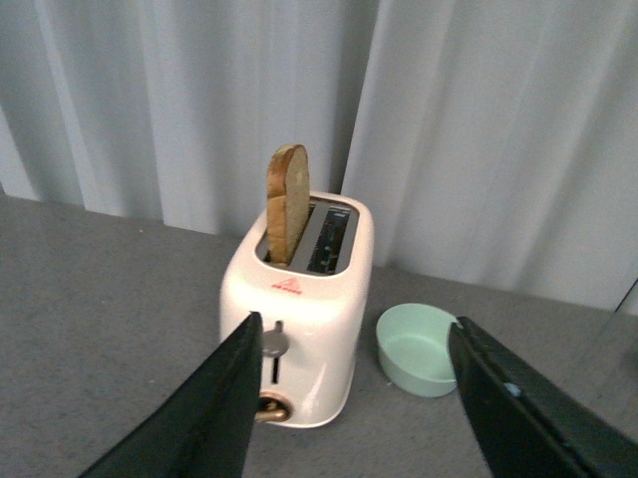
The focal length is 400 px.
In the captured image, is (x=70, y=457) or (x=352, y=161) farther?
(x=352, y=161)

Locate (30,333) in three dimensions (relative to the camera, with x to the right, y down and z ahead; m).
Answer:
(-0.347, 0.106, 0.474)

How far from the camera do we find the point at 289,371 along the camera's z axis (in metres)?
0.336

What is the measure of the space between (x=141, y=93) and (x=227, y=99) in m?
0.137

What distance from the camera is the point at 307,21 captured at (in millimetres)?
488

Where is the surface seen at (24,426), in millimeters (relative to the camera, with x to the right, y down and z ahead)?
(-279, 173, 374)

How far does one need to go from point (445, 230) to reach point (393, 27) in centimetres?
30.4

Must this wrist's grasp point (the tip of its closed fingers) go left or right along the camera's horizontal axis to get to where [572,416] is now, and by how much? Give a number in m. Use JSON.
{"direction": "right", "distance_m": 0.033}

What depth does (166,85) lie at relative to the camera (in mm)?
559

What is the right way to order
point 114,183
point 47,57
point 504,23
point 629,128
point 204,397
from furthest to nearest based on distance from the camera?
point 114,183, point 47,57, point 629,128, point 504,23, point 204,397

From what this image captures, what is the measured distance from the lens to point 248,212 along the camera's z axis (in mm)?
694

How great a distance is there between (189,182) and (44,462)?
0.430 meters

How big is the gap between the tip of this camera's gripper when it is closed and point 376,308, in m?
0.487

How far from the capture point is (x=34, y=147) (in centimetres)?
69.4

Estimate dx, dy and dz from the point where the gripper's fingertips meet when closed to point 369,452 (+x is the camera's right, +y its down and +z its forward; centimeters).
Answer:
(4.0, 18.0, 28.2)

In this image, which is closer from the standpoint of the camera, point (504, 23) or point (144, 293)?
point (504, 23)

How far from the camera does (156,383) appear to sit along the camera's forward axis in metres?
0.429

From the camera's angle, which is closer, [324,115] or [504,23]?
[504,23]

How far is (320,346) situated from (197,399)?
259mm

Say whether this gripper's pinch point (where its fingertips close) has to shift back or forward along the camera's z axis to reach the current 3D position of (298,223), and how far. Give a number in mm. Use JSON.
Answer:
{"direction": "forward", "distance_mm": 320}

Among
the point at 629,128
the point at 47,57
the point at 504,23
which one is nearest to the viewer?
the point at 504,23

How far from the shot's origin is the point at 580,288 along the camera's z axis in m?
0.633

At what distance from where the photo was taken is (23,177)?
721 mm

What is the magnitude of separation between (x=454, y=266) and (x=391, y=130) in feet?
0.825

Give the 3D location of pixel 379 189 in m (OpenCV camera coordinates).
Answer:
(0.093, -0.085, 0.614)

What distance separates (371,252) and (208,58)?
0.368 metres

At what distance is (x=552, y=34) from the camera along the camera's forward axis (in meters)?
0.467
